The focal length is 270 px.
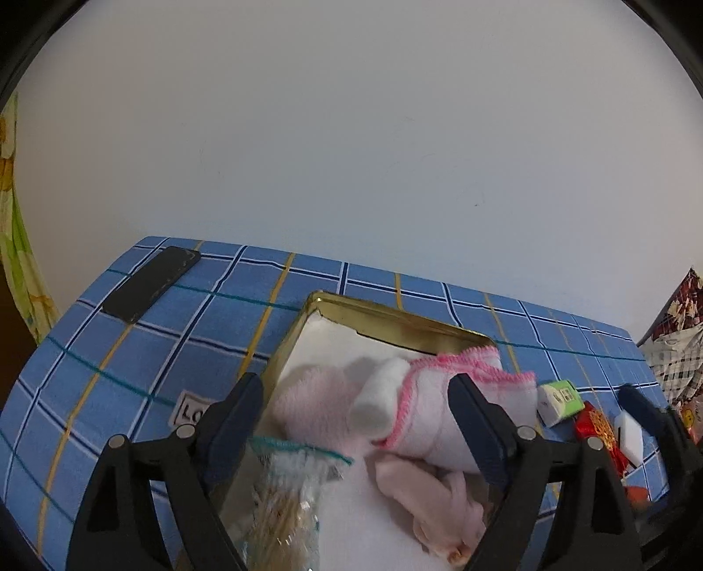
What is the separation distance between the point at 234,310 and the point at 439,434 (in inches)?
9.77

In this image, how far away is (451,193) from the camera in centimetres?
32.4

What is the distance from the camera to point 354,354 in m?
0.266

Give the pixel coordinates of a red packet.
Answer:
(600, 432)

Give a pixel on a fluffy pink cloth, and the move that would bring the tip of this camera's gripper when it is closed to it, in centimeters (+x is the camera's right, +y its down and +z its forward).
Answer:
[311, 404], offset (-3.1, 3.7, 5.2)

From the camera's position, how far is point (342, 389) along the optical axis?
20.4 centimetres

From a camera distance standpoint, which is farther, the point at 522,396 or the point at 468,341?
the point at 468,341

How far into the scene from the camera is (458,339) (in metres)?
0.261

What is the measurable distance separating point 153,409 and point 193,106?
14.92 inches

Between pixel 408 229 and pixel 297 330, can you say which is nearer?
pixel 297 330

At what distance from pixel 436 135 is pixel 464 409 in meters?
0.315

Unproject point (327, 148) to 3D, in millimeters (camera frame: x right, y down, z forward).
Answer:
(-34, -194, 300)

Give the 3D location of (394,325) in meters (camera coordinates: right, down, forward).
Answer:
(0.040, 0.023, 0.275)

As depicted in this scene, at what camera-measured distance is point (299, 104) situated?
0.263m

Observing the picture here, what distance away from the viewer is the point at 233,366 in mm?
234

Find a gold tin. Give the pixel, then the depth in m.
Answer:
[396,314], 0.271 m

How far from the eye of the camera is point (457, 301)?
384 mm

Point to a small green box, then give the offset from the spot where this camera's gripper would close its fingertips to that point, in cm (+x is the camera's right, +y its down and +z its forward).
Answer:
(560, 397), offset (23.6, 7.4, 10.2)

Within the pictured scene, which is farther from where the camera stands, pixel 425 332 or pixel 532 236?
pixel 532 236

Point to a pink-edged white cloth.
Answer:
[443, 408]

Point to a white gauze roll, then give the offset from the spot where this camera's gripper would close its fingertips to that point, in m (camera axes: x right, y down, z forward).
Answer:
(378, 395), offset (0.015, 0.025, 0.040)

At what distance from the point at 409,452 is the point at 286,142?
0.357 metres

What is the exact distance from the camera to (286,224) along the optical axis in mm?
373
